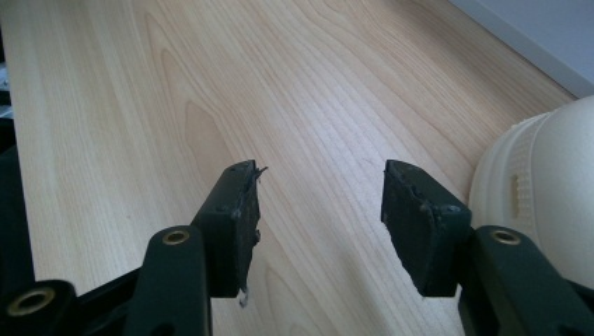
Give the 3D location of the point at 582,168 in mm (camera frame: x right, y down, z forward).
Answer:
(97, 0, 102)

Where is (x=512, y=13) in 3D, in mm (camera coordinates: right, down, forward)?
(139, -100, 193)

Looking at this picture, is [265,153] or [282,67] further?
[282,67]

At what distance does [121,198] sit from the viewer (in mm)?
193

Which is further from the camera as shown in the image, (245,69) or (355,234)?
(245,69)

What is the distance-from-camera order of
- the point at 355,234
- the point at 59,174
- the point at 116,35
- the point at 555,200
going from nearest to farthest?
the point at 555,200 → the point at 355,234 → the point at 59,174 → the point at 116,35

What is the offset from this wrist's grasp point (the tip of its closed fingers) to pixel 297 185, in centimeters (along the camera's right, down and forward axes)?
(-0.8, 0.2, 6.8)

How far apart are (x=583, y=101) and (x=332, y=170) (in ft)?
0.368

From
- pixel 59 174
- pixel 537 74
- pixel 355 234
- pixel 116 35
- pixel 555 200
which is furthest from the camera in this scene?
pixel 116 35

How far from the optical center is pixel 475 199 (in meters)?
0.155

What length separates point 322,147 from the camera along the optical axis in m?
0.187

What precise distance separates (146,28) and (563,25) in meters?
0.296

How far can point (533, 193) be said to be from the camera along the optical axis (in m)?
0.115

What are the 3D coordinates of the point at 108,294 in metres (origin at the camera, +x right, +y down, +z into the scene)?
(-0.040, 0.027, 0.064)

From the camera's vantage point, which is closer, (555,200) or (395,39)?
(555,200)

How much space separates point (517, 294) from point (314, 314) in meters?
0.117

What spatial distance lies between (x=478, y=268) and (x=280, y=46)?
0.653 feet

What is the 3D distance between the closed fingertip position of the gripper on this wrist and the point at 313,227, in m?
0.062

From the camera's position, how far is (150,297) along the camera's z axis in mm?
54

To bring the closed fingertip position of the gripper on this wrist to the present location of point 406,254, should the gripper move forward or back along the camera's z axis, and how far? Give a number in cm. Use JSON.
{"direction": "back", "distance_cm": 2.6}

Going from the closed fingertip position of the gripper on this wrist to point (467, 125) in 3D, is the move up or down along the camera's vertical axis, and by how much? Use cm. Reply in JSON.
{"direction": "up", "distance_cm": 3.4}

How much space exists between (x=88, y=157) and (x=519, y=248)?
9.47 inches

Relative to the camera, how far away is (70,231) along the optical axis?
189mm

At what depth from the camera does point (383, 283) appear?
0.154 metres

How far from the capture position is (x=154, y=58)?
0.236 m

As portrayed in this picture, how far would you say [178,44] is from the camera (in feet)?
0.782
